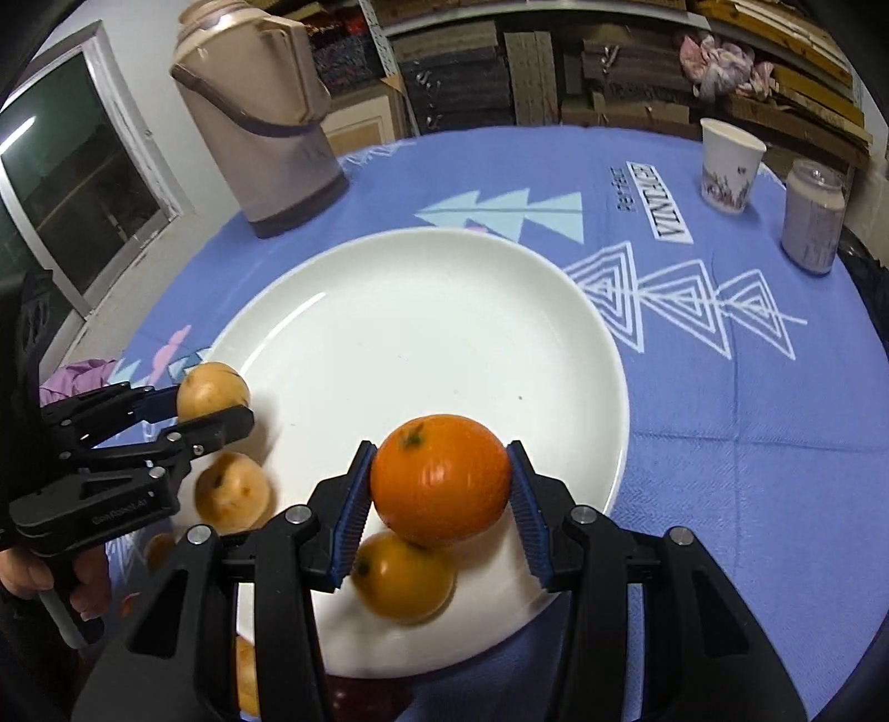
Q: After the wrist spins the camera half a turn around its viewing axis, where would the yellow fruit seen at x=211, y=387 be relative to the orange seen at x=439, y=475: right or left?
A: Right.
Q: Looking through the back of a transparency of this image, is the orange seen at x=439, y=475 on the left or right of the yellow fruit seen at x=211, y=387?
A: Left.
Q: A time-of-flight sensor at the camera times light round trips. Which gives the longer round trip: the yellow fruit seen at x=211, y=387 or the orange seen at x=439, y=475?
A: The yellow fruit.
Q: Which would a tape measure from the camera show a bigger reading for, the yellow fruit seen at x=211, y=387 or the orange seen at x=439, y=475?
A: The yellow fruit.
